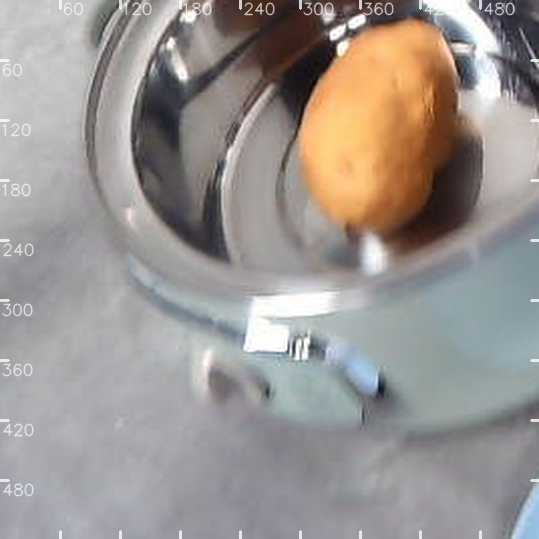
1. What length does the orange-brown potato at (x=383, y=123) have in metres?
0.093 m
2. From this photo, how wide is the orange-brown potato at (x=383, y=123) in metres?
0.064 m
